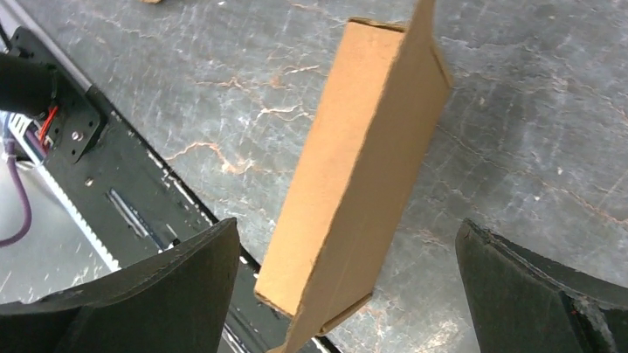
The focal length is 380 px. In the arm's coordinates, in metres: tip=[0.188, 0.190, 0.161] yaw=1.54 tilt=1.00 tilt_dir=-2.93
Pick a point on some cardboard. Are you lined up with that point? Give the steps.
Cardboard: at (351, 230)
Going straight down, the gripper lands at: (417, 217)
Error right in the image ≈ -0.016 m
Error up in the image ≈ -0.004 m
Image right, in the arm's axes = (cos(yaw), sin(yaw)) = (cos(1.54), sin(1.54)) = (0.031, 1.000)
Image up, in the arm's axes = (-sin(yaw), cos(yaw)) = (-1.000, 0.031)
Move = error right × image right + error up × image up = -0.016 × (0.031, 1.000) + (-0.004) × (-1.000, 0.031) = (0.004, -0.016) m
Target = tip + move = (0.188, 0.190) + (0.004, -0.016) = (0.192, 0.174) m
Length of the move = √(0.004² + (-0.016)²) = 0.016 m
Lined up (within 0.02 m)? 0.016 < 0.02, so yes
